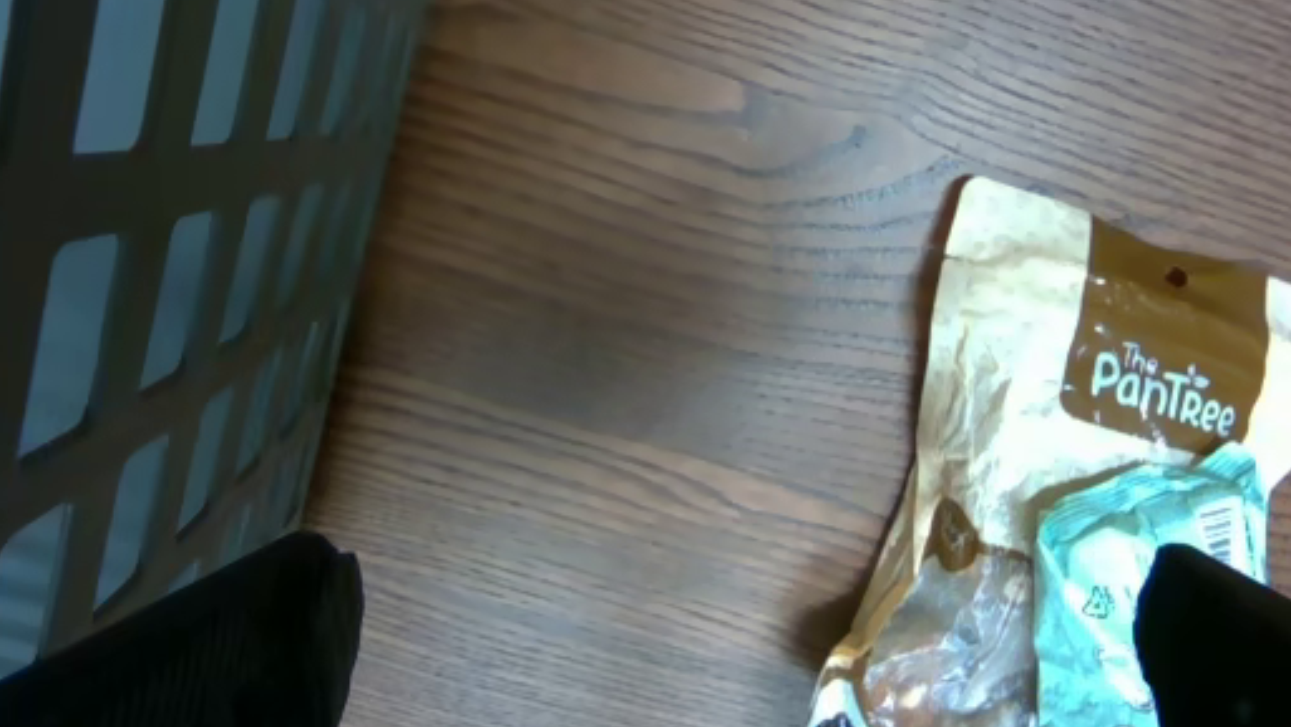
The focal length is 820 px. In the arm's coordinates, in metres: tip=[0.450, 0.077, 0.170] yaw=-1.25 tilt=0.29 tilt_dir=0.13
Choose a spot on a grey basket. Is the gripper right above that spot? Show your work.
Grey basket: at (132, 167)
Where the gripper would land: (704, 307)
Gap right in the picture ≈ -0.080 m
Gap up in the picture ≈ 0.048 m
Picture right, in the arm's axes = (cos(yaw), sin(yaw)) = (cos(-1.25), sin(-1.25)) = (0.315, -0.949)
Picture up, in the arm's axes = (-sin(yaw), cos(yaw)) = (0.949, 0.315)
Move = gap right × picture right + gap up × picture up = -0.080 × (0.315, -0.949) + 0.048 × (0.949, 0.315) = (0.020, 0.091) m
Goal = tip + move = (0.450, 0.077) + (0.020, 0.091) = (0.470, 0.168) m
Distance to move = √(0.020² + 0.091²) = 0.093 m
Lined up (within 0.02 m)? 0.093 ≥ 0.02, so no
